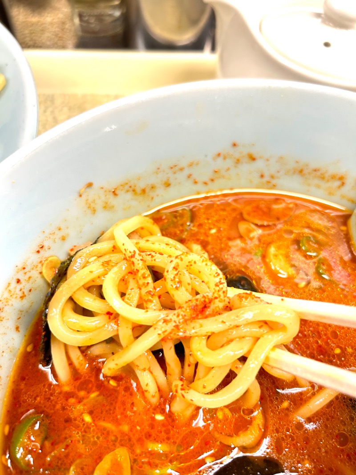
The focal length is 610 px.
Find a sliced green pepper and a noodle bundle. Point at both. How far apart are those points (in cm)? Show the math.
Sliced green pepper: pixel (27, 440), depth ~ 21.8 cm
Noodle bundle: pixel (163, 314), depth ~ 21.1 cm
Gap across the image ~ 6.6 cm
Depth gap = 21.8 - 21.1 = 0.7 cm
Distance = sqrt(gap across the image**2 + depth gap**2) = sqrt(6.6**2 + 0.7**2) = 6.6 cm
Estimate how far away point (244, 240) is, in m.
0.27
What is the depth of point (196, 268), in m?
0.22
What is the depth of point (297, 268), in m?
0.26
